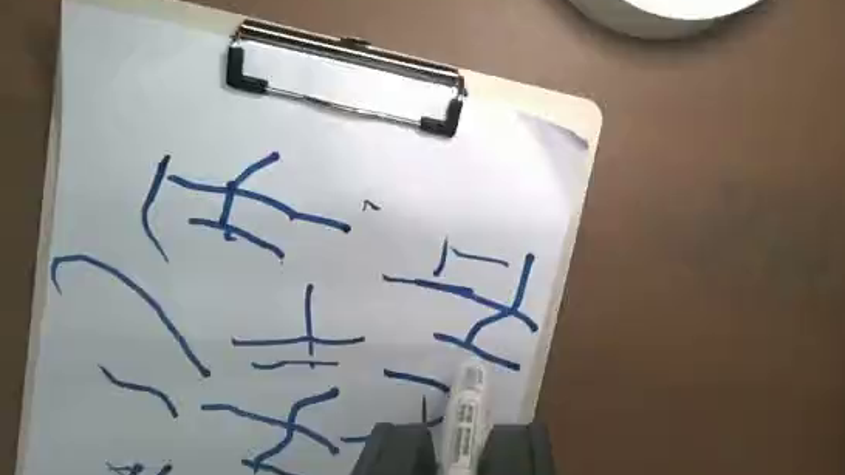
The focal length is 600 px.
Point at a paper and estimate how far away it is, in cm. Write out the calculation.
Location: (276, 277)
Edges: (36, 315), (540, 367)
Size in pixels = √((540 − 36)² + (367 − 315)²) = 507 px
Real size ≈ 21.8 cm
Depth = focal length × real size / size in pixels = 600 × 21.8 / 507 = 25.8 cm
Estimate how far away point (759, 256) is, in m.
0.29
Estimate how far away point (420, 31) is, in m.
0.25
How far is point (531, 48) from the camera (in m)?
0.26
